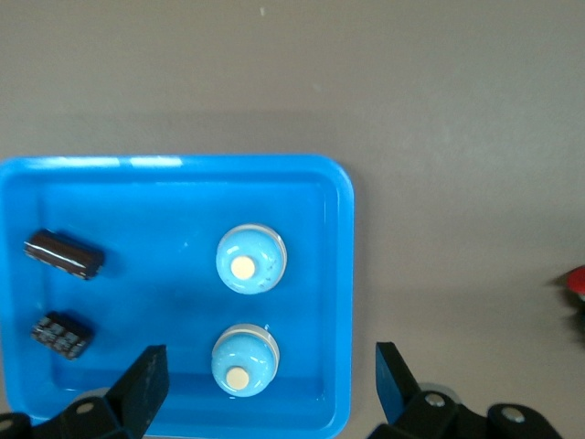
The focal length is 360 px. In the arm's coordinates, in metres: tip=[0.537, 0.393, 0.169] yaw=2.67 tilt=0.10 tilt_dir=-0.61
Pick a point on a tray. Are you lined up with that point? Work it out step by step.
Tray: pixel (157, 212)
Spot straight below the gripper: (299, 266)
Gap right in the picture ≈ -0.133 m
Gap up in the picture ≈ 0.052 m
Picture right, in the arm's axes = (cos(yaw), sin(yaw)) = (cos(2.67), sin(2.67)) = (-0.891, 0.454)
Picture up, in the arm's axes = (-sin(yaw), cos(yaw)) = (-0.454, -0.891)
Move = gap right · picture right + gap up · picture up = -0.133 · (-0.891, 0.454) + 0.052 · (-0.454, -0.891) = (0.095, -0.107) m
Target = tip + move = (0.537, 0.393) + (0.095, -0.107) = (0.632, 0.286) m
Distance to move = √(0.095² + (-0.107)²) = 0.143 m
Lined up (within 0.02 m)? 0.143 ≥ 0.02, so no
